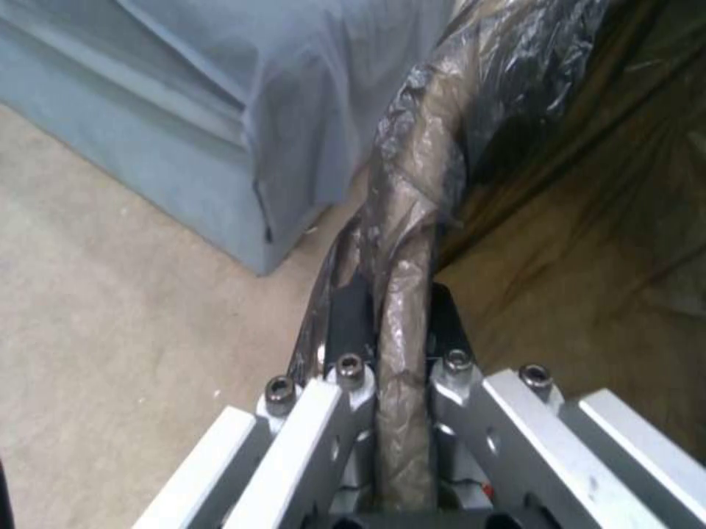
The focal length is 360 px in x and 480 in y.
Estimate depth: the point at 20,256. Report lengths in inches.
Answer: 21.7 in
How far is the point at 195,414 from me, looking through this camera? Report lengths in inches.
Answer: 18.0 in
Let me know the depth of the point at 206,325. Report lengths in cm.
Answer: 52.8 cm
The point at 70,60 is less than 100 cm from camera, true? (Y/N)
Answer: Y
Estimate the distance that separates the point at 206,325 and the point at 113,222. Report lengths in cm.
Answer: 24.7 cm
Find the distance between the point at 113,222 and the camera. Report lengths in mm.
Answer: 616 mm
